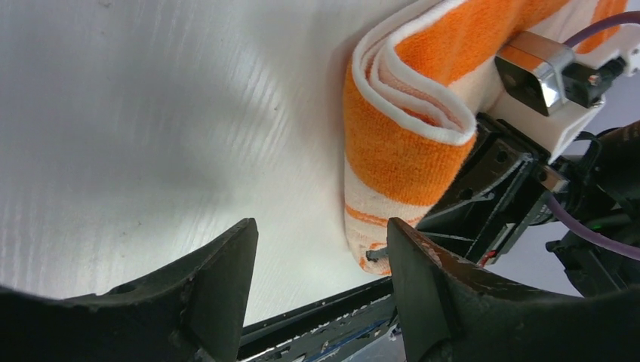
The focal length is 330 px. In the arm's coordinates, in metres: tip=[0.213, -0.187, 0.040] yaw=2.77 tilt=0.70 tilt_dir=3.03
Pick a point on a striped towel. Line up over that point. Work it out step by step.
Striped towel: pixel (423, 81)
Spot straight below the gripper: (280, 185)
Error right in the picture: about 0.045 m
Error up in the picture: about 0.057 m
Picture right, in the arm's axes = (cos(yaw), sin(yaw)) = (cos(2.77), sin(2.77)) = (-0.932, 0.363)
Picture up, in the arm's axes = (-sin(yaw), cos(yaw)) = (-0.363, -0.932)
Move = error right * picture right + error up * picture up = 0.045 * (-0.932, 0.363) + 0.057 * (-0.363, -0.932) = (-0.063, -0.037) m
Goal = tip + move = (0.213, -0.187) + (-0.063, -0.037) = (0.150, -0.224) m
Distance to move = sqrt((-0.063)^2 + (-0.037)^2) = 0.073 m
Lined up to begin with (within 0.02 m)? 0.073 >= 0.02, so no
